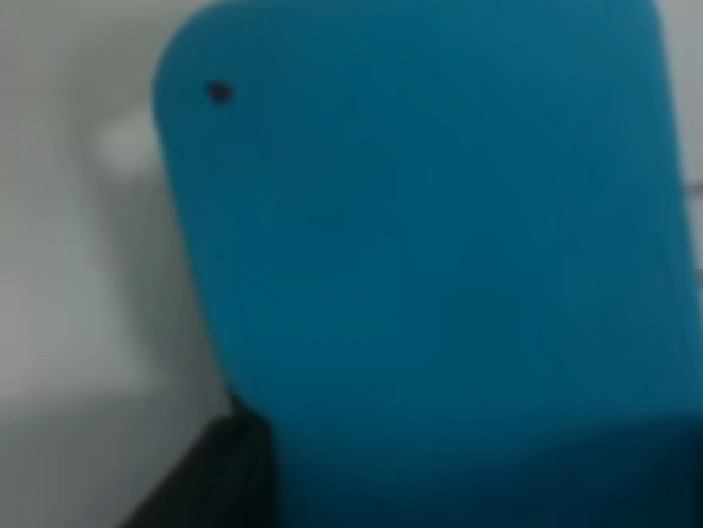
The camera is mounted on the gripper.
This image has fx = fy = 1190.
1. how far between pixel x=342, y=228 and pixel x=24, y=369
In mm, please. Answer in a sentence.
The 3D distance between pixel x=342, y=228 and pixel x=24, y=369 comes to 53 millimeters.
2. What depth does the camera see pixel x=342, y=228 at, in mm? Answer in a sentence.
The z-distance from the camera to pixel x=342, y=228 is 120 millimeters.
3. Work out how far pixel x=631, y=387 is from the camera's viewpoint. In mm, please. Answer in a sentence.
Pixel x=631, y=387 is at a depth of 120 millimeters.
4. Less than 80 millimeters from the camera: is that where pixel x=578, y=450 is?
No.
